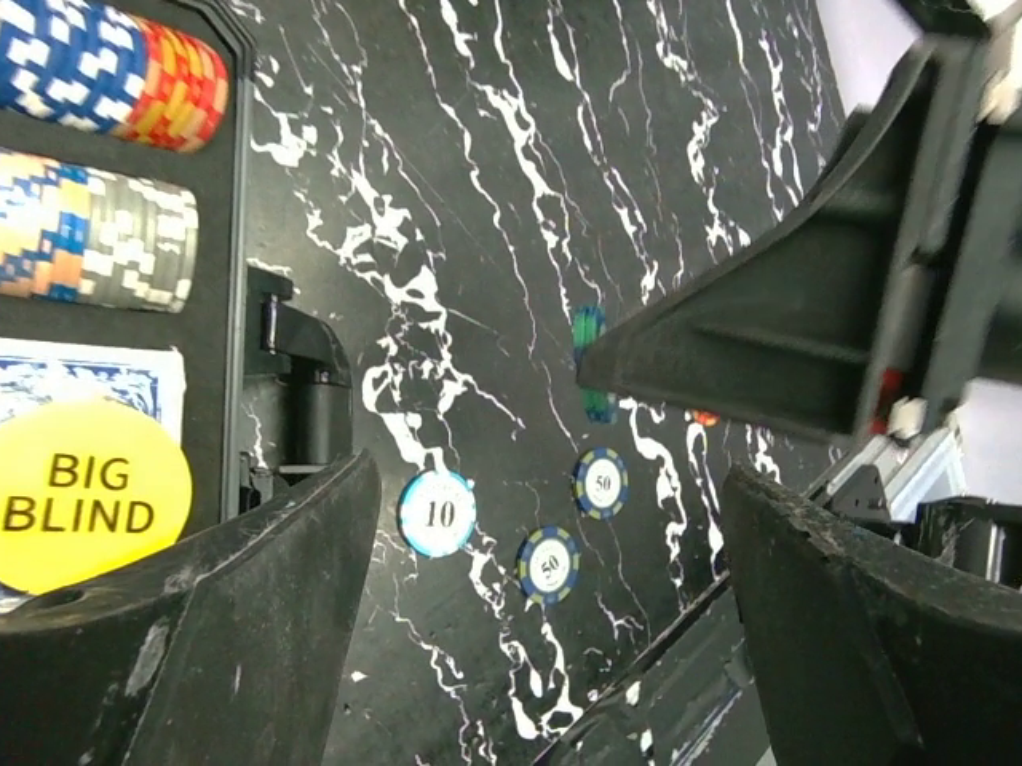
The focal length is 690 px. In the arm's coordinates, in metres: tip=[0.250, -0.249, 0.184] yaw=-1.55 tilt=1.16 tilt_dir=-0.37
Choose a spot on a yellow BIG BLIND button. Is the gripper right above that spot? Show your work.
Yellow BIG BLIND button: pixel (75, 477)
Going straight down, the gripper lands at: (268, 476)
Error right in the image ≈ -0.073 m
Error up in the image ≈ -0.001 m
Image right, in the arm's axes = (cos(yaw), sin(yaw)) = (cos(-1.55), sin(-1.55)) = (0.021, -1.000)
Image up, in the arm's axes = (-sin(yaw), cos(yaw)) = (1.000, 0.021)
Move = error right × image right + error up × image up = -0.073 × (0.021, -1.000) + (-0.001) × (1.000, 0.021) = (-0.003, 0.073) m
Goal = tip + move = (0.250, -0.249) + (-0.003, 0.073) = (0.247, -0.176) m
Length of the move = √((-0.003)² + 0.073²) = 0.073 m
Lined up (within 0.02 m)? 0.073 ≥ 0.02, so no
